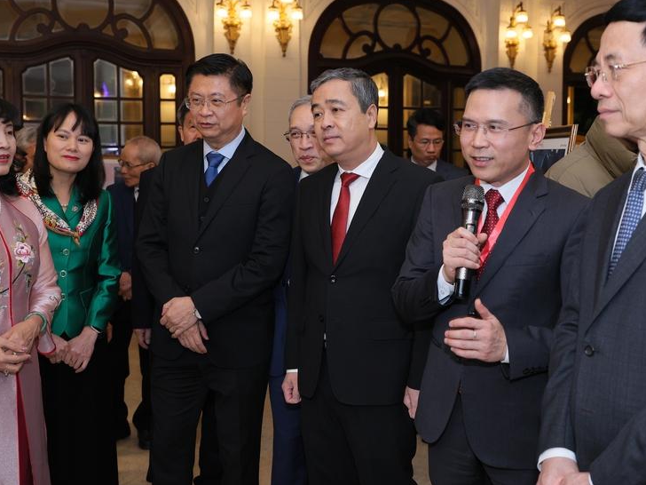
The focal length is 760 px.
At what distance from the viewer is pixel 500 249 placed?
1997 millimetres

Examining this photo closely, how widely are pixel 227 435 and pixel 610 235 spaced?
166cm

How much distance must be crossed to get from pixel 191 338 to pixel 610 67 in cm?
167

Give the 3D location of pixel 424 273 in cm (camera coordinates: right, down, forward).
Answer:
(29, 9, 214)

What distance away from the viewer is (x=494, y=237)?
2.04 m

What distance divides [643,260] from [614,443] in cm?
36

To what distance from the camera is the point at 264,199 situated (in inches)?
108

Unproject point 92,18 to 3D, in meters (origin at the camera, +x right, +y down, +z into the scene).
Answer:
(-2.43, -2.36, 8.04)

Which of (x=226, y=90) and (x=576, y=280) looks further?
(x=226, y=90)

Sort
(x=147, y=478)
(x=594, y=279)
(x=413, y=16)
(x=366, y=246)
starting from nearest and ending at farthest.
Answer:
(x=594, y=279) → (x=366, y=246) → (x=147, y=478) → (x=413, y=16)

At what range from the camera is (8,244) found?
93.0 inches

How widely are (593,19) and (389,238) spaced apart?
8.75 metres

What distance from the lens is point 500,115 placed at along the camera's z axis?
79.9 inches

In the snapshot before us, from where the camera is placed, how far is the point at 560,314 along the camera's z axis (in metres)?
1.80

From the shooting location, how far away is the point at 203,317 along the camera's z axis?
264 centimetres

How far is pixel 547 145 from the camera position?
4.56 metres

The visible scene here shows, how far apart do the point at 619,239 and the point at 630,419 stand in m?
0.38

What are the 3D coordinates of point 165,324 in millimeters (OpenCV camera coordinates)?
(-559, 291, 2687)

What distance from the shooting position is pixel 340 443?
252 cm

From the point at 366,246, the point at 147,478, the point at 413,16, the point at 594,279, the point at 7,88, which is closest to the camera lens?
the point at 594,279

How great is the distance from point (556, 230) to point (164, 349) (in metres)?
1.49

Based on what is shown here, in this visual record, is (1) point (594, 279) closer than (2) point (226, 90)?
Yes

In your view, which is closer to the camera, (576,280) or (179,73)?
(576,280)
